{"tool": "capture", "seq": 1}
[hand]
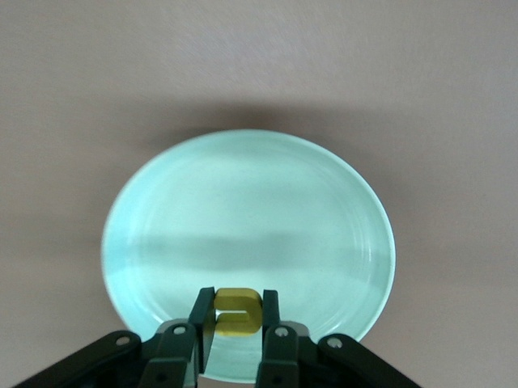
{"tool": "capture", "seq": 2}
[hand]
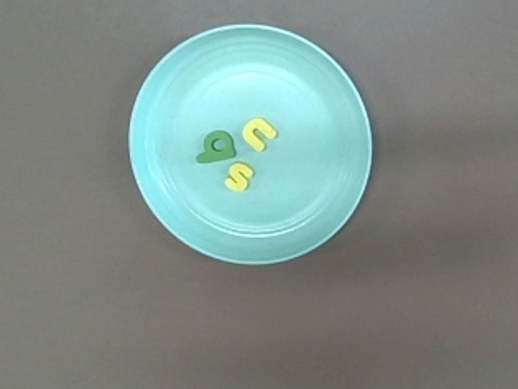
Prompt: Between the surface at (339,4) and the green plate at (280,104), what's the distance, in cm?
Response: 9.4 cm or so.

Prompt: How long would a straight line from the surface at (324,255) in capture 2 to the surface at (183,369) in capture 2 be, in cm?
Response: They're about 17.3 cm apart.

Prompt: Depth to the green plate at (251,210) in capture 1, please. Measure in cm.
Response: It's 21.3 cm away.

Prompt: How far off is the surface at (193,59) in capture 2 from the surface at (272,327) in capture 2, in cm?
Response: Around 24.4 cm.

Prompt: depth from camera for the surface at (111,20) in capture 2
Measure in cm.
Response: Approximately 53.9 cm.

